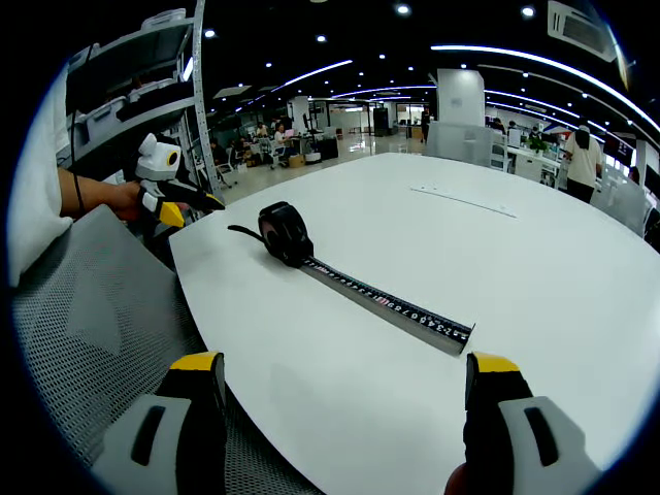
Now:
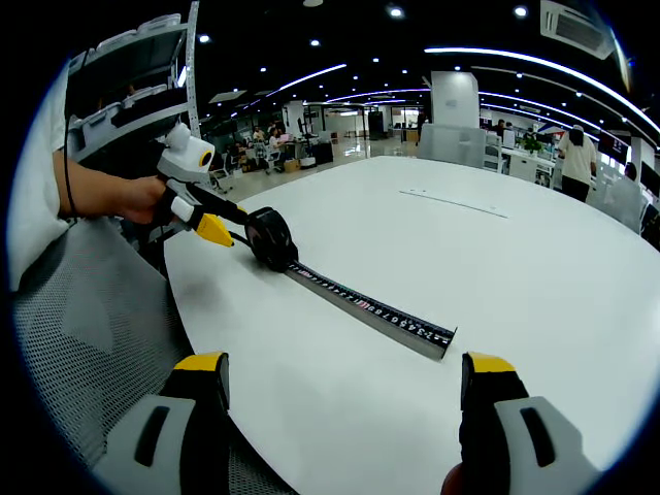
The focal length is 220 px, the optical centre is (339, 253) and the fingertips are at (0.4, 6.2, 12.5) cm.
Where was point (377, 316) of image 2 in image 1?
[397, 312]
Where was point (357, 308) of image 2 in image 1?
[376, 304]
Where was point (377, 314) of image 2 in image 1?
[397, 310]
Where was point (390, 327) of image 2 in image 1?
[409, 323]
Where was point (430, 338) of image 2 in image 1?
[449, 333]
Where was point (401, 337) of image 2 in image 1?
[420, 333]
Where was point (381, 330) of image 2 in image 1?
[400, 326]
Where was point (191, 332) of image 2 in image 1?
[201, 325]
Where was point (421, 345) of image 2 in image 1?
[440, 341]
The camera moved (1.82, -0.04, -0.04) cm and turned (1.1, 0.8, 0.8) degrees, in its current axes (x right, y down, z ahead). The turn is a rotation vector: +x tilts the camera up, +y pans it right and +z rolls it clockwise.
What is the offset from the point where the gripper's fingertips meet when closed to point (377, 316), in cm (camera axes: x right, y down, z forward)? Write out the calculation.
In image 1: (397, 312)
Lens distortion: small
Corrected for the turn = (397, 312) rotated by (-1.1, -0.8, -0.8) degrees = (395, 316)
Parallax in x = 395 − 377 = 18 px
Pixels from centre = 395 − 339 = 56 px
Depth = (focal length × move right − pixels from centre × move ahead) ÷ parallax = (220 × 1.82 − 56 × (-0.04)) ÷ 18 = (400.4 − (-2.24)) ÷ 18 = 402.64 ÷ 18 = 22.4 cm
Right of the camera ≈ 4.1 cm
Down from the camera ≈ 6.6 cm
From the fingertips = (right, down, depth) − fingertips = (4.1, 6.6, 22.4) − (0.4, 6.2, 12.5) = (3.7, 0.4, 9.9) cm
Between the fingers? no
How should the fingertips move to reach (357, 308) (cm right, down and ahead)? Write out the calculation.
In image 1: (376, 304)
Lens distortion: small
Corrected for the turn = (376, 304) rotated by (-1.1, -0.8, -0.8) degrees = (374, 308)
Parallax in x = 374 − 357 = 17 px
Pixels from centre = 374 − 339 = 35 px
Depth = (focal length × move right − pixels from centre × move ahead) ÷ parallax = (220 × 1.82 − 35 × (-0.04)) ÷ 17 = (400.4 − (-1.4)) ÷ 17 = 401.8 ÷ 17 = 23.6 cm
Right of the camera ≈ 2.0 cm
Down from the camera ≈ 6.1 cm
From the fingertips = (right, down, depth) − fingertips = (2.0, 6.1, 23.6) − (0.4, 6.2, 12.5) = (1.6, -0.1, 11.1) cm
Between the fingers? no
